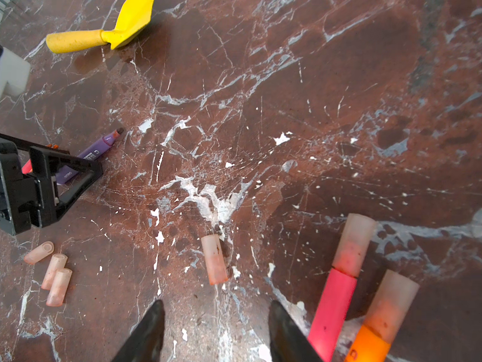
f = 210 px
The glossy yellow toy shovel and the pen cap at pixel (393, 299) differ in depth, and the closer of them is the pen cap.
